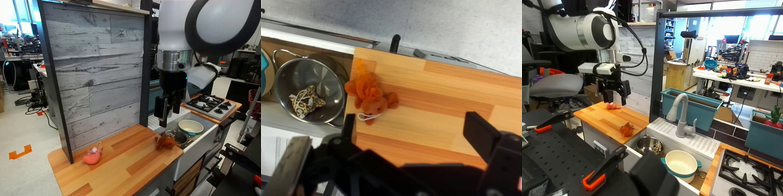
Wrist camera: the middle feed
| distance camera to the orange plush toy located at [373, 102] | 0.29 meters |
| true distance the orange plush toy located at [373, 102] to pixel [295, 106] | 0.18 meters |
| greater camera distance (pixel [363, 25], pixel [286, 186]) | Pixel [363, 25] |
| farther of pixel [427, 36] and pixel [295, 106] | Pixel [427, 36] |
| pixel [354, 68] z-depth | 0.30 meters |
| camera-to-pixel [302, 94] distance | 0.38 meters |
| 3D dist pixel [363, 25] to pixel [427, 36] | 0.27 meters |
